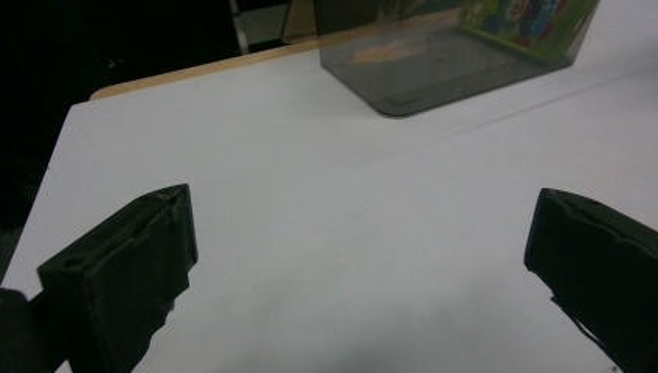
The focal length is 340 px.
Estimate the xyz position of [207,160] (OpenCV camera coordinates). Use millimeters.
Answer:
(-96, -20, 265)

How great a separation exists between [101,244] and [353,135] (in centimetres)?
22.6

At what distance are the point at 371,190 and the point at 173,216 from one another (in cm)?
15.9

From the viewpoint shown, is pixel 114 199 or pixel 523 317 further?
pixel 114 199

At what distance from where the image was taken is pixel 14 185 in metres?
1.179

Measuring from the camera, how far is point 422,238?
189mm

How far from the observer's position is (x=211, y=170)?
0.255 meters

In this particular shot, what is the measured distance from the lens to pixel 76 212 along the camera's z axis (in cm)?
23.2

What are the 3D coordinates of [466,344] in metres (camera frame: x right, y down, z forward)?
(0.059, 0.067, 0.143)

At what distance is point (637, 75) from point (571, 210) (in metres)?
0.347

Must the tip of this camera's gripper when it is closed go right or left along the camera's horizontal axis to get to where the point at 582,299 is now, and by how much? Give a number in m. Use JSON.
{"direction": "right", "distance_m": 0.045}

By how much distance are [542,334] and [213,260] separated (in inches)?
6.49

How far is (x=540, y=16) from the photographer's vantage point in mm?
282

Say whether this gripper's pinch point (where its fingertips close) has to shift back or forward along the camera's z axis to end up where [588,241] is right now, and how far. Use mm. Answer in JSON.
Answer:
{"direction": "back", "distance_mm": 44}

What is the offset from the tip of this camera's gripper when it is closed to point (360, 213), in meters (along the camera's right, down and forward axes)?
(0.010, 0.009, 0.094)

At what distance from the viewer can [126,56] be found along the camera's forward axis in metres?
1.619

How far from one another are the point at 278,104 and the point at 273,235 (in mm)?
166

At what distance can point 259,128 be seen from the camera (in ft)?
0.967

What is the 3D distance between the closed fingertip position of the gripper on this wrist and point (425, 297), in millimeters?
76

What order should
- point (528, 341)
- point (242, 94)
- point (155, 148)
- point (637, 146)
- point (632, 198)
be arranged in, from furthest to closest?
point (242, 94)
point (155, 148)
point (637, 146)
point (632, 198)
point (528, 341)

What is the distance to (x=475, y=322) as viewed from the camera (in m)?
0.150

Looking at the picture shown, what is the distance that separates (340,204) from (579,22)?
0.288 meters

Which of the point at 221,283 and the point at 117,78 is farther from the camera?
the point at 117,78

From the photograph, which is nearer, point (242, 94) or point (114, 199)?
point (114, 199)

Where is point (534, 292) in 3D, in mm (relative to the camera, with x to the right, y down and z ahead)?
(97, 50, 158)

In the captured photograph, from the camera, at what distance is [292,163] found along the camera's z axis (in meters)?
0.252

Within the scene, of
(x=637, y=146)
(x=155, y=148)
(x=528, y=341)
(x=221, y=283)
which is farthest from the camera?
(x=155, y=148)
